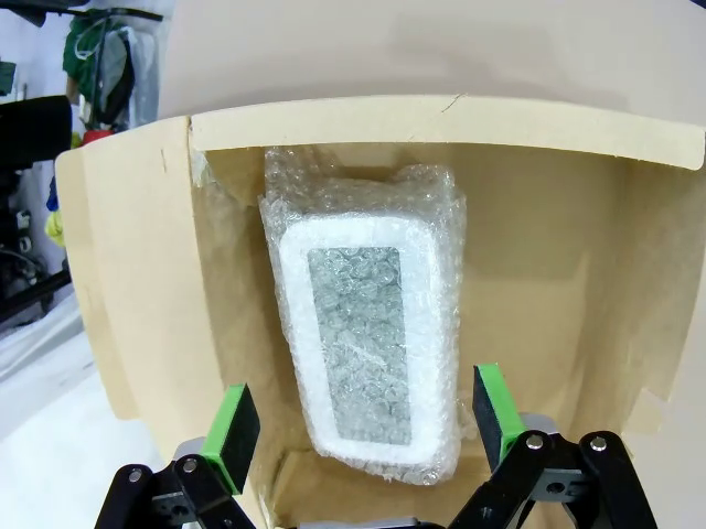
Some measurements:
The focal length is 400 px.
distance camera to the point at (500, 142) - 0.103 m
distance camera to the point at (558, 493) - 0.086 m
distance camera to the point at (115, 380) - 0.284 m
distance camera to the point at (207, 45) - 0.209 m
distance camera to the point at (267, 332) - 0.211 m
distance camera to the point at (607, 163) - 0.171 m
